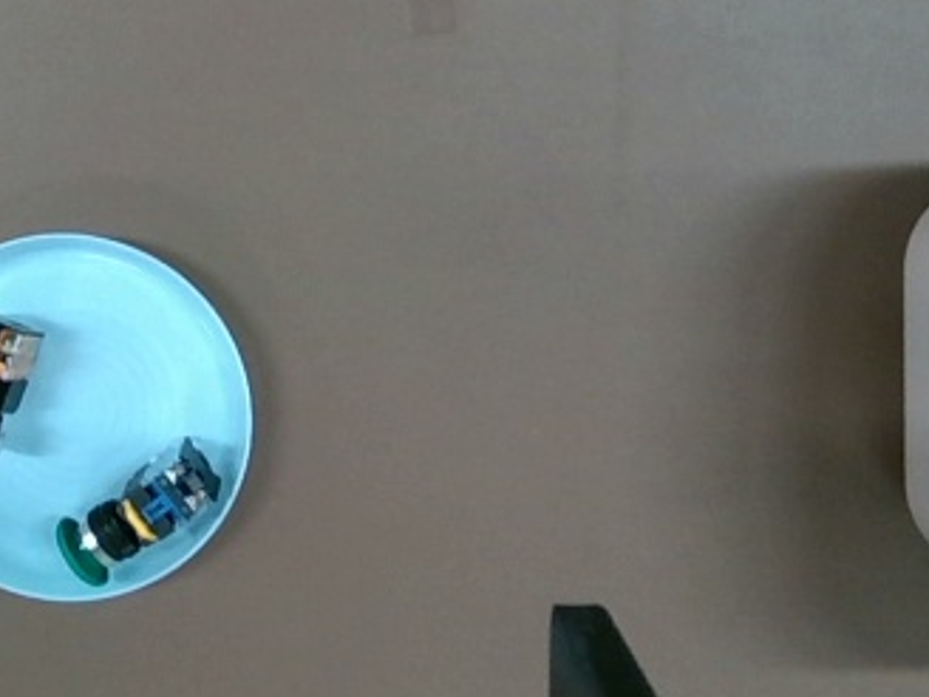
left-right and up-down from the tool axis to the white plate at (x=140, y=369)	left: 2.9 inches / down: 1.9 inches
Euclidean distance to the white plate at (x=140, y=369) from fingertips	15.6 inches
